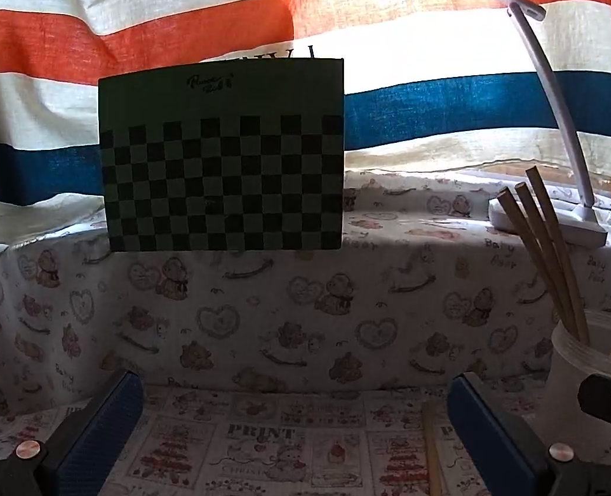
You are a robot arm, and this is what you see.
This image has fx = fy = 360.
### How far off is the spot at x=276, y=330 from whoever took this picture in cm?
29.4

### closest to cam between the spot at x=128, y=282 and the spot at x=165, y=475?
spot at x=165, y=475

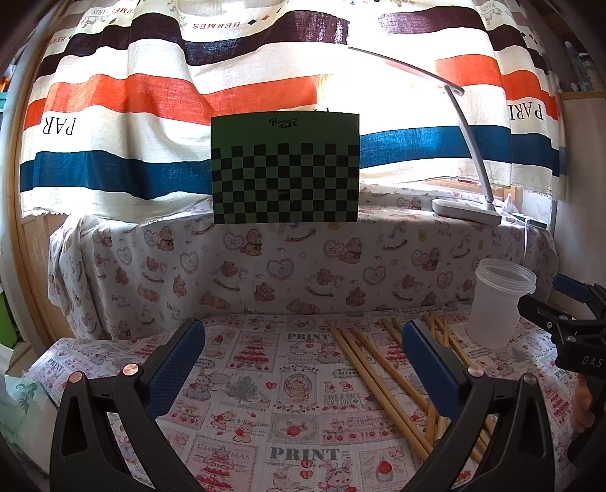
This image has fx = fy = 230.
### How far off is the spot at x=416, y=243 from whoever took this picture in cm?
30.8

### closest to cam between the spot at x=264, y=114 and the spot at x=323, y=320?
spot at x=264, y=114

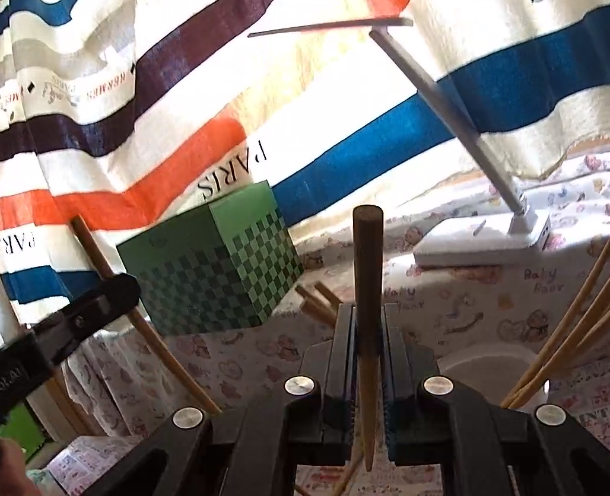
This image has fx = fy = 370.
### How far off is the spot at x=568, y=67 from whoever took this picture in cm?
24.0

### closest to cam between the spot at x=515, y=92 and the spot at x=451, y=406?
spot at x=451, y=406

